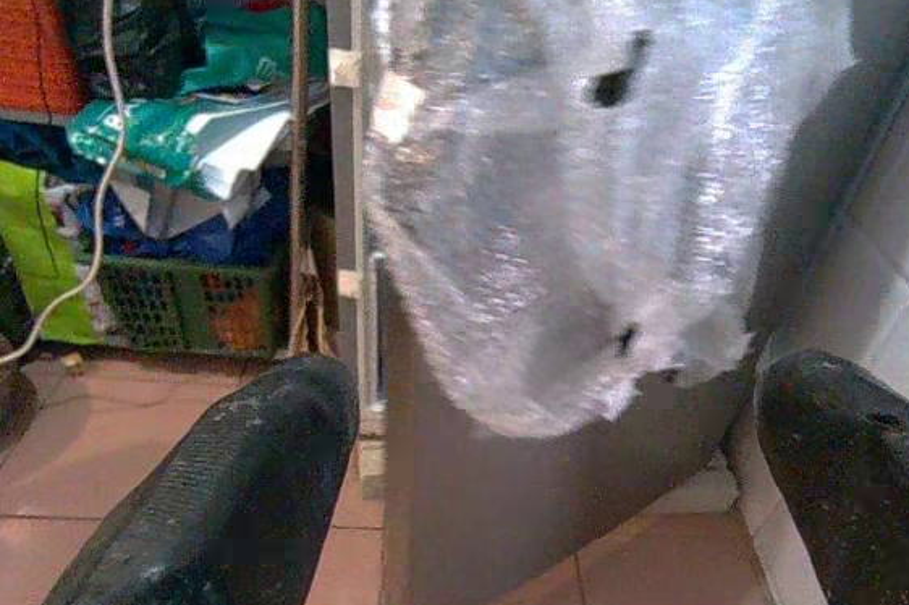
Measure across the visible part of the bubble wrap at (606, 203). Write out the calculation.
Physical size: about 25.6 cm
Edges: (366, 203), (765, 203)
Size in pixels = 765 - 366 = 399 px
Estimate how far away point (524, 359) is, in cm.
44.7
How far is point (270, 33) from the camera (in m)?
0.902
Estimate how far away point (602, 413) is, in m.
0.500
